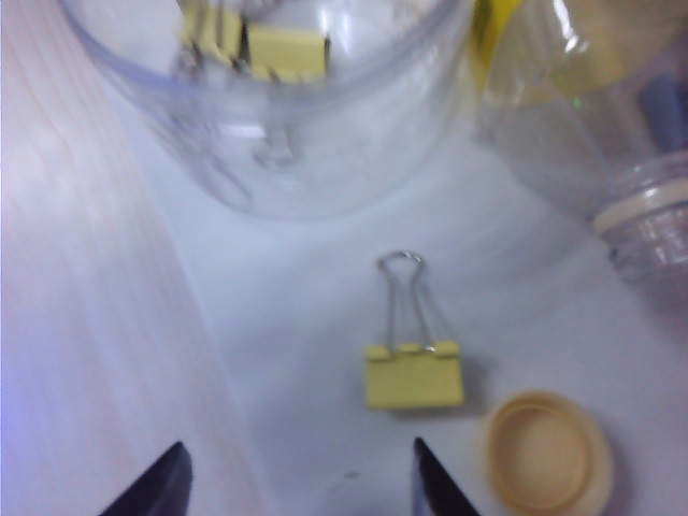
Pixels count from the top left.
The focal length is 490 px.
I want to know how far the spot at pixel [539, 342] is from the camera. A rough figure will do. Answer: Roughly 0.14 m.
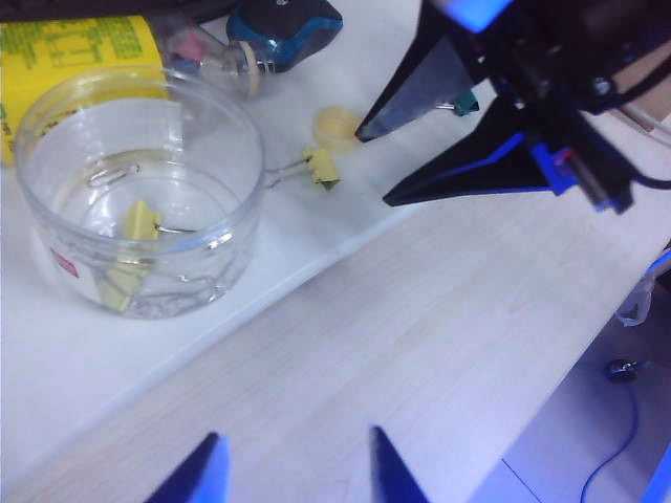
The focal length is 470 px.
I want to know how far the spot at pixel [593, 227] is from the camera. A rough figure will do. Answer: Roughly 0.43 m.
